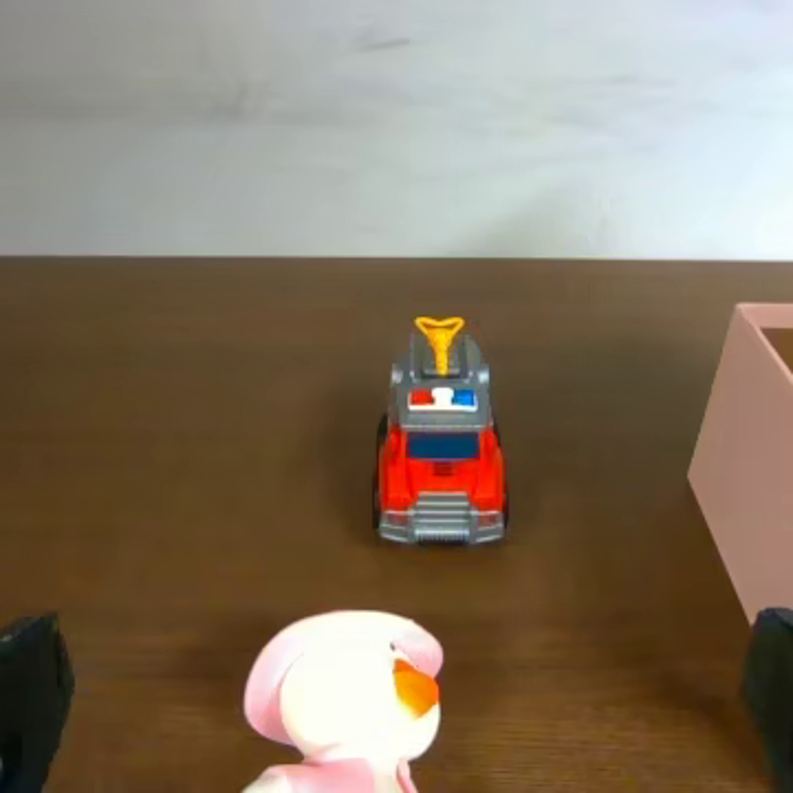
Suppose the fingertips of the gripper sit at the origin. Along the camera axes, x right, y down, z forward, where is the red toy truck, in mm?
(15, -5, 228)
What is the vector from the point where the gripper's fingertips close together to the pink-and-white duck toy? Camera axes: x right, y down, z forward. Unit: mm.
(-20, 60, 134)
